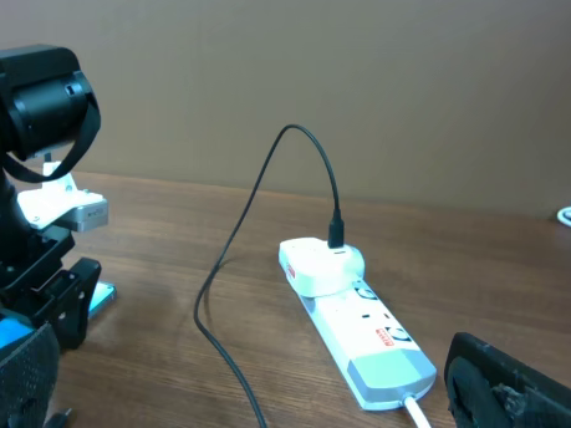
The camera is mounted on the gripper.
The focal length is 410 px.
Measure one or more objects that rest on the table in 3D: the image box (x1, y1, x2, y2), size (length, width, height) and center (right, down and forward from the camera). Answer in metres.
- white power strip: [279, 238, 437, 416]; [0.188, 0.066, 0.053]; [0.050, 0.081, 0.362] m

